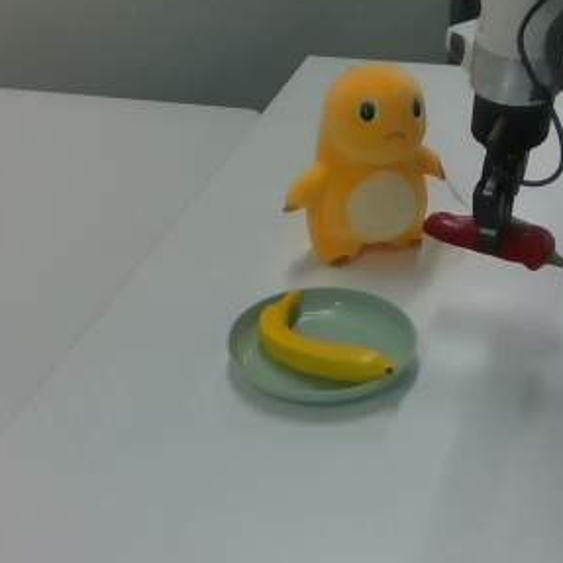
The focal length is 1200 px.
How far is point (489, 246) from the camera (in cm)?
122.1
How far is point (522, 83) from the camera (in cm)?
107.2
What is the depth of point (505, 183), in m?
1.162
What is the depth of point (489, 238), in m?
1.214
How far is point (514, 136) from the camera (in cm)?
112.0
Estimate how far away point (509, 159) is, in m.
1.144
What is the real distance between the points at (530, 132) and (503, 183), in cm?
6.0
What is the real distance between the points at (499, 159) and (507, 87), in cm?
8.2
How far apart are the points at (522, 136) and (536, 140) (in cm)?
1.8
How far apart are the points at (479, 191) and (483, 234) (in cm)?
8.1
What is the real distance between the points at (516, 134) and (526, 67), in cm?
7.5
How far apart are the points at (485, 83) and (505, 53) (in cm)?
3.8
